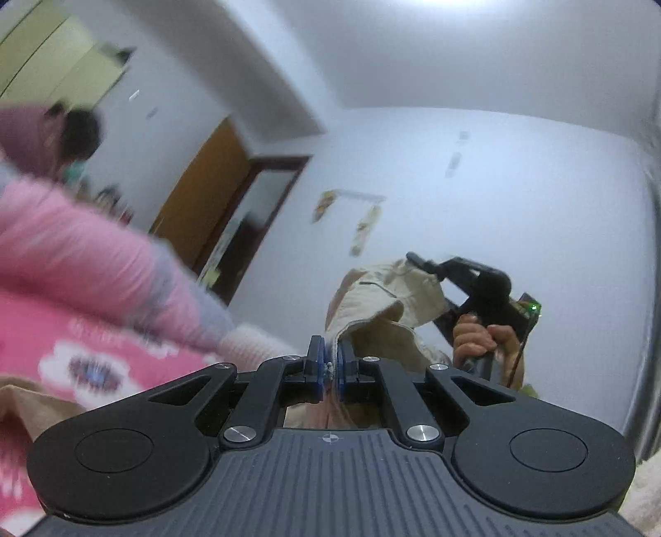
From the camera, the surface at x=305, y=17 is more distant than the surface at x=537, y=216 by 1.3 ft.
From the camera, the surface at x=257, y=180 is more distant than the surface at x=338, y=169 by 2.4 ft.
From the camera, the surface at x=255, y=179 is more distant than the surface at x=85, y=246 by 7.7 ft.
